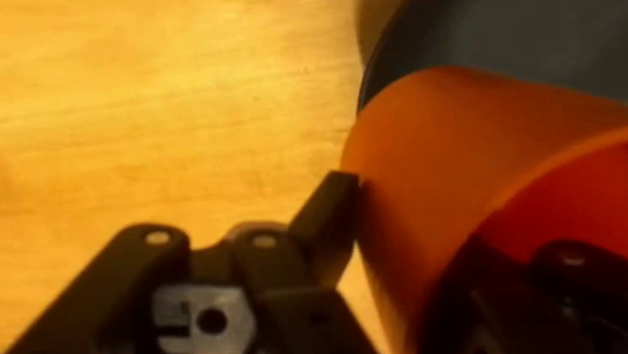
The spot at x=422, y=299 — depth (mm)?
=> Depth: 124 millimeters.
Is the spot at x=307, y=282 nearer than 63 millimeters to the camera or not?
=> No
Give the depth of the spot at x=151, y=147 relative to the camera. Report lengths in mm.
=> I'd estimate 371 millimeters.
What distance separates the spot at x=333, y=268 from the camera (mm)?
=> 121 millimeters.
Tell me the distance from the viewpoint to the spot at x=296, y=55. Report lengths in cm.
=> 33.1 centimeters or so.
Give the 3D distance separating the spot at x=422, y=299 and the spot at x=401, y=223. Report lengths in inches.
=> The distance is about 0.9 inches.
